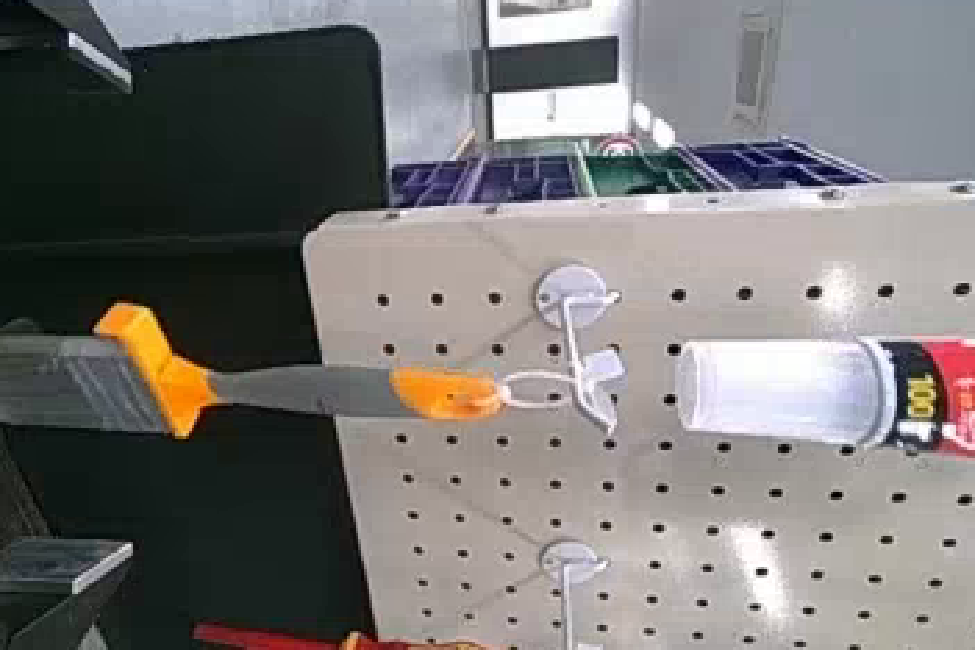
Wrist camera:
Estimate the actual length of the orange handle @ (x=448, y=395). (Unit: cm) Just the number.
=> 4.1
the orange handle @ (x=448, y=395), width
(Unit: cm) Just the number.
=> 1.7
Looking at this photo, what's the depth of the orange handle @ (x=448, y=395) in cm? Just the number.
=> 23.2
